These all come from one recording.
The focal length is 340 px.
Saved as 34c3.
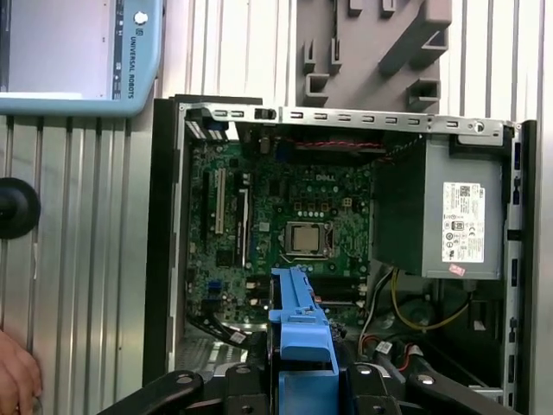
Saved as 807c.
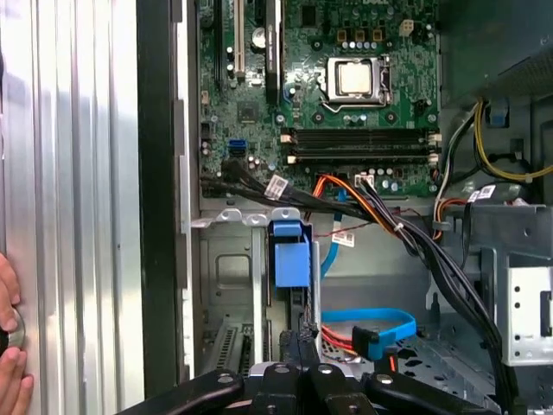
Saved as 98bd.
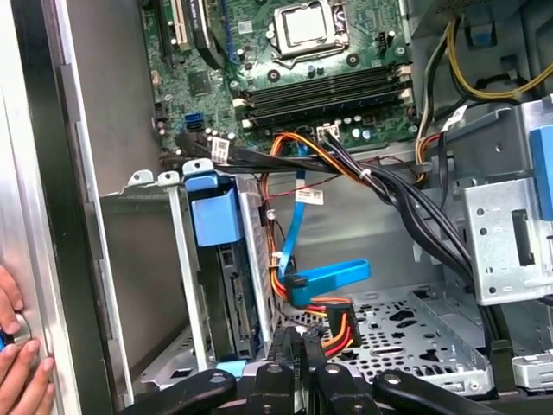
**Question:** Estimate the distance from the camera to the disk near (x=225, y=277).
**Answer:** roughly 19.5 centimeters

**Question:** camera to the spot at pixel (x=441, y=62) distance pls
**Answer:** roughly 30.9 centimeters

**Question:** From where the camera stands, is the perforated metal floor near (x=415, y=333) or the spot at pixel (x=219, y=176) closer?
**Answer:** the spot at pixel (x=219, y=176)

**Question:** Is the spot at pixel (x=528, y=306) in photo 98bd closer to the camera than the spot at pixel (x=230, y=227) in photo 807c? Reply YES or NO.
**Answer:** YES

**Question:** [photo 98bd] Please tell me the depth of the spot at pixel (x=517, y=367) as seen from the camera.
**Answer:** roughly 16.6 centimeters

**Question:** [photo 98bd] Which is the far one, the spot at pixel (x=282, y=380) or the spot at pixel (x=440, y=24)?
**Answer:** the spot at pixel (x=440, y=24)

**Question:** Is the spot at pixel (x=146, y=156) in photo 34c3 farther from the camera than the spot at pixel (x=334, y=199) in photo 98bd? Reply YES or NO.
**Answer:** YES

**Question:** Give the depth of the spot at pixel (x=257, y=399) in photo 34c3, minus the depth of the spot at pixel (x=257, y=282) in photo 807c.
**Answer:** -11.3 centimeters

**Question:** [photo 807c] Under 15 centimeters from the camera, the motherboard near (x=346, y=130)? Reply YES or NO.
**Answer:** NO

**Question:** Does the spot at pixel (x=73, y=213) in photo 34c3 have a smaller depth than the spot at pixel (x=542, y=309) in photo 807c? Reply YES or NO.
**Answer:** NO

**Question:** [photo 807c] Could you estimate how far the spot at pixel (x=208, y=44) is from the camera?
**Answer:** roughly 34.3 centimeters

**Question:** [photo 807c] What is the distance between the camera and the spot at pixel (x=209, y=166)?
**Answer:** roughly 34.2 centimeters

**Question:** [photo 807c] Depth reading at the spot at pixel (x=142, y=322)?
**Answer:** roughly 18.9 centimeters

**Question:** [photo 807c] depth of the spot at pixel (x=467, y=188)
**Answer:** roughly 36.0 centimeters

